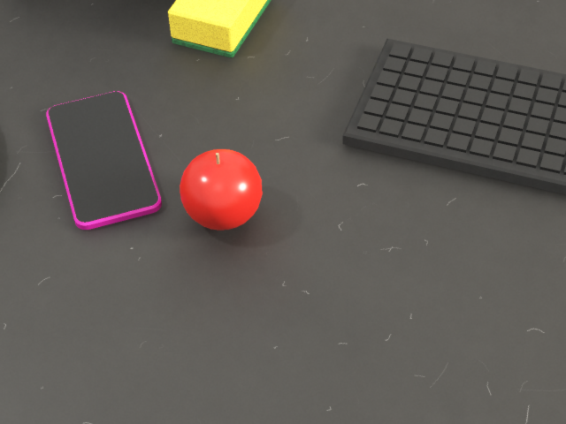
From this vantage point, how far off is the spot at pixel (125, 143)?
Depth: 0.96 m.

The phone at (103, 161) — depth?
I'd say 0.95 m.

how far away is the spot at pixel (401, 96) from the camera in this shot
Estimated at 0.98 m.

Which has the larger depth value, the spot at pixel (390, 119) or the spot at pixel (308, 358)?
It would be the spot at pixel (390, 119).

